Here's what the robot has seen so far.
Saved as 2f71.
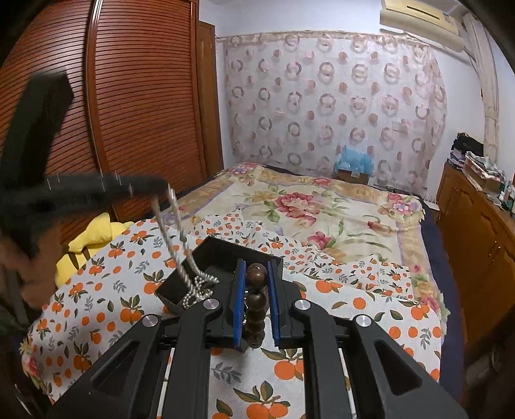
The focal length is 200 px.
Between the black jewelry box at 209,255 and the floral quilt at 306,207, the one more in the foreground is the black jewelry box.
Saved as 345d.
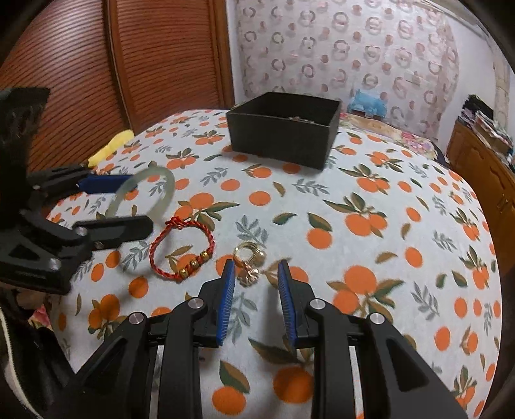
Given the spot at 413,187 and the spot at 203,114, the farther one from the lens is the spot at 203,114.
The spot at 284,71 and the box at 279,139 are 206 cm apart.
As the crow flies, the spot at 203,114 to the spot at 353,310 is 45 cm.
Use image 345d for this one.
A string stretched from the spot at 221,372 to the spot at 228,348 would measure 2 cm.
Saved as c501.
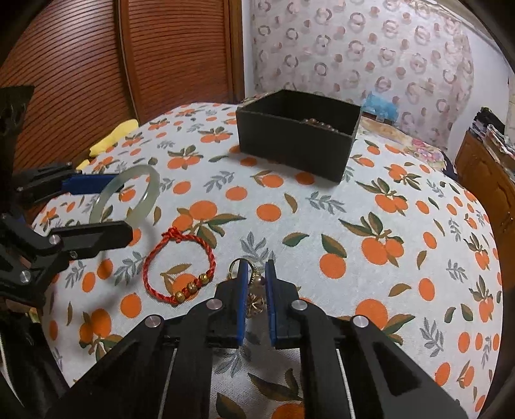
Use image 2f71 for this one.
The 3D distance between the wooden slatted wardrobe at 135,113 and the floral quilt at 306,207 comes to 102 cm.
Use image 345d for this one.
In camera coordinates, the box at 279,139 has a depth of 22 cm.
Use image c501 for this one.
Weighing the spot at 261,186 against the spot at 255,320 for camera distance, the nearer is the spot at 255,320.
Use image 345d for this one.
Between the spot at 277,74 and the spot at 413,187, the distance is 213 cm.
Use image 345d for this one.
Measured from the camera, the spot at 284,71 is 166 cm away.
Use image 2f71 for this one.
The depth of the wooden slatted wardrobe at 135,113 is 75 cm.
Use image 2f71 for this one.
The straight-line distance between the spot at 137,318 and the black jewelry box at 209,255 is 16 cm.
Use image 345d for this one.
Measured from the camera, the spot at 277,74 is 171 cm away.
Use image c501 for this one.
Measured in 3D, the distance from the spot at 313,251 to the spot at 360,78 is 204 cm.
